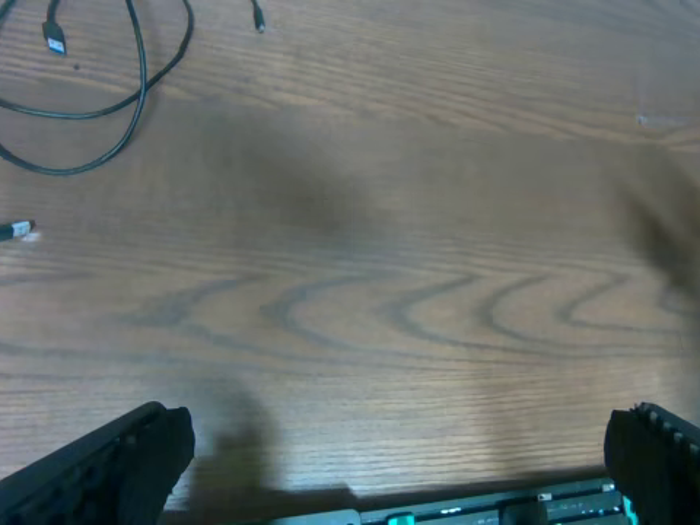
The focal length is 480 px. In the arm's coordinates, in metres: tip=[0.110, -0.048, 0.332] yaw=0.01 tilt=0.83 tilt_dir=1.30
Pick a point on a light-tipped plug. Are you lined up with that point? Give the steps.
Light-tipped plug: at (6, 235)
Spot straight below the gripper: (286, 424)
Offset right in the picture: about -0.238 m
Offset up in the picture: about 0.144 m
Picture right, in the arm's axes = (cos(yaw), sin(yaw)) = (cos(0.01), sin(0.01)) = (1.000, 0.010)
Picture up, in the arm's axes = (-sin(yaw), cos(yaw)) = (-0.010, 1.000)
Move = offset right * picture right + offset up * picture up = -0.238 * (1.000, 0.010) + 0.144 * (-0.010, 1.000) = (-0.239, 0.142) m
New position = tip + move = (0.110, -0.048) + (-0.239, 0.142) = (-0.129, 0.094) m
Length of the move = sqrt((-0.239)^2 + 0.142^2) = 0.278 m
Lined up (within 0.02 m)? 0.278 >= 0.02, so no
